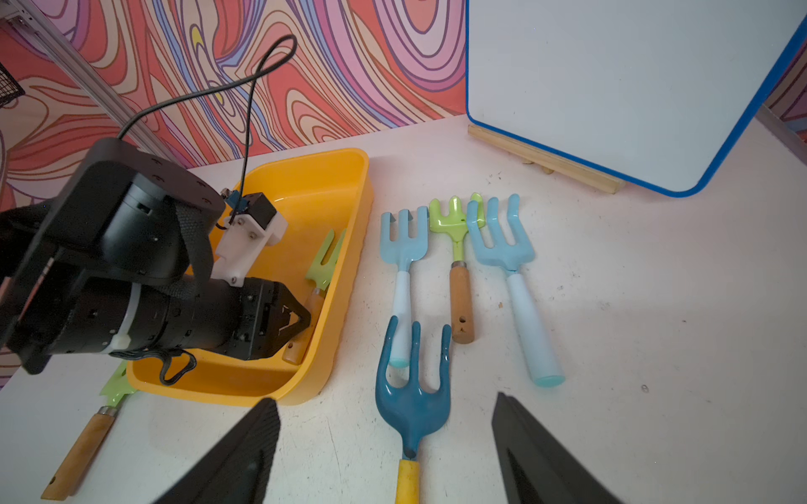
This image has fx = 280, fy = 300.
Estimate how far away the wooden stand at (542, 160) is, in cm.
38.1
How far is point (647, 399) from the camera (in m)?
0.230
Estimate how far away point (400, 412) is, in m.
0.259
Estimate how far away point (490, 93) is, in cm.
39.6
